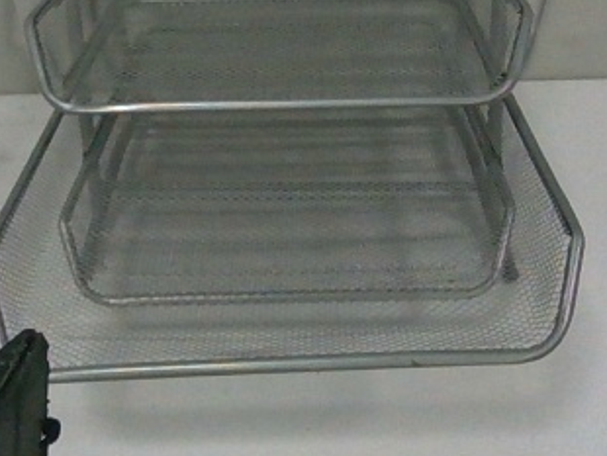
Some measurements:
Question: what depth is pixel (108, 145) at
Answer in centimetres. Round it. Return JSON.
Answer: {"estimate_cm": 57}

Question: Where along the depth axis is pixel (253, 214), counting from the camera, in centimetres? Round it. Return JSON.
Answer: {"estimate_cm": 58}

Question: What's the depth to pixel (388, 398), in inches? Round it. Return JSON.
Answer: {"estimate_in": 17}

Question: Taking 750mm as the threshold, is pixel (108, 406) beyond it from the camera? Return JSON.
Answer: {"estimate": false}

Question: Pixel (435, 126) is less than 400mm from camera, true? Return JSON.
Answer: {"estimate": false}

